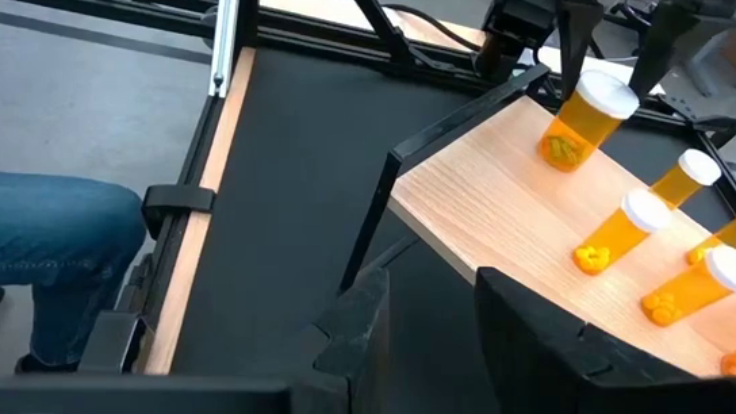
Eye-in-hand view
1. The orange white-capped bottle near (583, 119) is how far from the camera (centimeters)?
About 30.2 cm.
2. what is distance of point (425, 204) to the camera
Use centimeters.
About 28.6 cm.
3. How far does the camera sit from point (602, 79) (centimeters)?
About 30.6 cm.
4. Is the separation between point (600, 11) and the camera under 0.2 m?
No.
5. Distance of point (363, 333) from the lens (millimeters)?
About 70 mm.
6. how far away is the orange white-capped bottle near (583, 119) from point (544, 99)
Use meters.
About 0.370 m.
